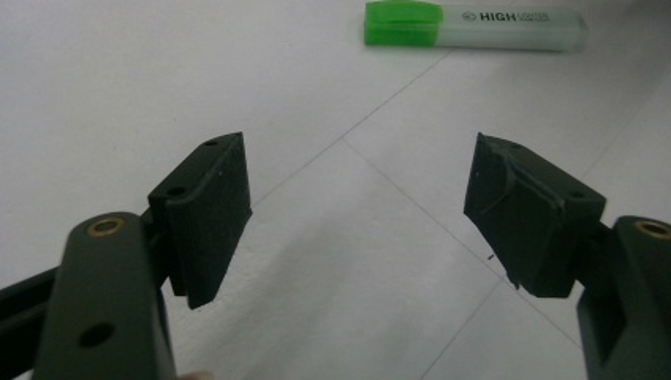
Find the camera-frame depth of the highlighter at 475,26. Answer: Approximately 18.2 centimetres.
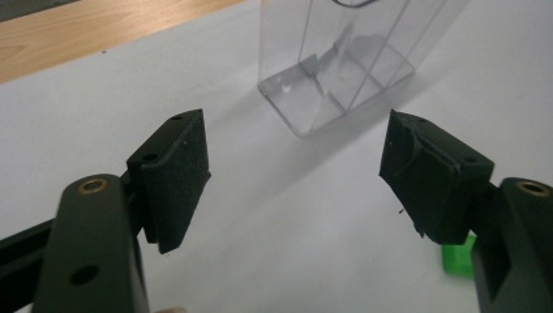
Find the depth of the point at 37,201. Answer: Approximately 16.1 centimetres.
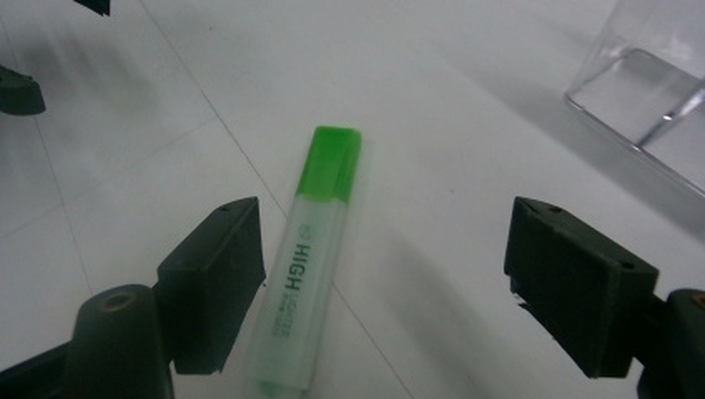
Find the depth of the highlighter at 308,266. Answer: Approximately 14.3 centimetres.
